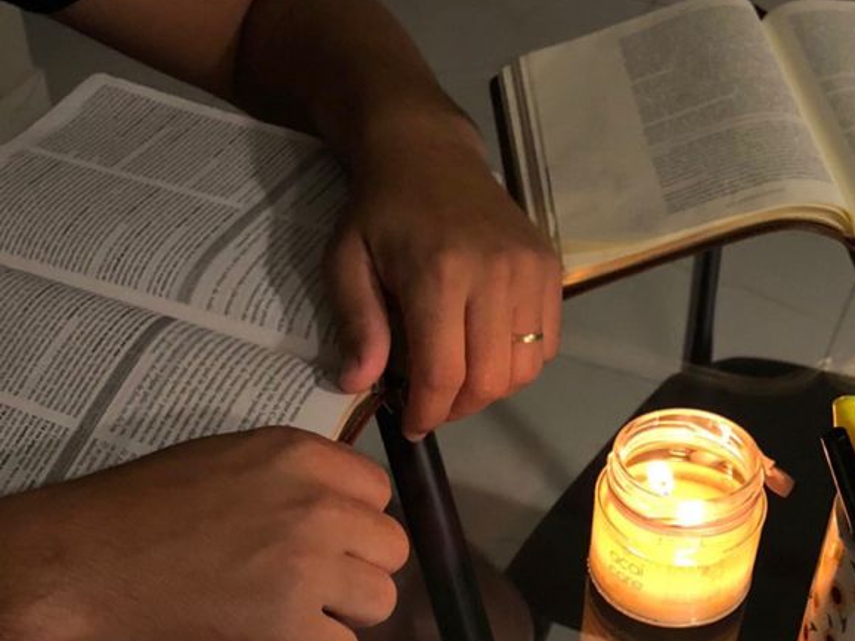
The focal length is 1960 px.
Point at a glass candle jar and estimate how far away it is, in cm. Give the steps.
Position in the image: (678, 519)
Edge pixels: (659, 624), (696, 411)
Size in the image = √((696 − 659)² + (624 − 411)²) = 216 px
Real size ≈ 9.1 cm
Distance from the camera = focal length × real size ÷ size in the image = 1960 × 9.1 ÷ 216 = 82.6 cm
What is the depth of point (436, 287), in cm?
87.0
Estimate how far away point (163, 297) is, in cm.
87.0
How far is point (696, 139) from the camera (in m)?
0.946
